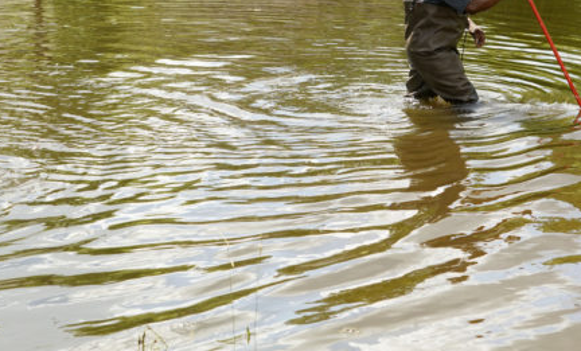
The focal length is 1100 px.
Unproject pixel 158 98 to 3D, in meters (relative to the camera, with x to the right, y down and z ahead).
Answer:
(-1.32, -0.76, 10.86)

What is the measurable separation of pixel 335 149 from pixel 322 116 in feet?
3.92

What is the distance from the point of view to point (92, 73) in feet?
40.0

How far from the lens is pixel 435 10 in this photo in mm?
10190

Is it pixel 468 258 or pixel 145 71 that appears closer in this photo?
pixel 468 258

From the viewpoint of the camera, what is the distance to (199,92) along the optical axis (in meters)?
11.1

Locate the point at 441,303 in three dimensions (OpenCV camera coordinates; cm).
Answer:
(79, 67, 581)

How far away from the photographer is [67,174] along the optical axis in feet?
27.3

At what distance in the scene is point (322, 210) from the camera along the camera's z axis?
7372mm

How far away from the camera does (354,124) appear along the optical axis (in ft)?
32.2

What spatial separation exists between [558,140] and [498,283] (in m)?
3.33

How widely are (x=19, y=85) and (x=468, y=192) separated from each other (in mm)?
5709

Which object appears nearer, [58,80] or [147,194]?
[147,194]

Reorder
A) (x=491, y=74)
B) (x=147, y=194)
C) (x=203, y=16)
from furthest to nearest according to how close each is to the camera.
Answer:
(x=203, y=16) > (x=491, y=74) > (x=147, y=194)

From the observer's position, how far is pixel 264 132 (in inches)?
376

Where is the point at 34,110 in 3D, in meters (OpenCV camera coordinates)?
(-2.46, -0.62, 10.40)

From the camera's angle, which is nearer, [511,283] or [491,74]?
[511,283]

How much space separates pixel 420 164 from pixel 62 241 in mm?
3015

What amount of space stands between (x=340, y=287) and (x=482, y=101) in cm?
501

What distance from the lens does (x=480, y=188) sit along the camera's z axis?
25.7ft

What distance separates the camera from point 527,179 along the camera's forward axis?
26.4 feet

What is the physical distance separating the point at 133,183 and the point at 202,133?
5.16 feet

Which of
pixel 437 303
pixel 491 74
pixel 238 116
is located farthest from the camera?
pixel 491 74
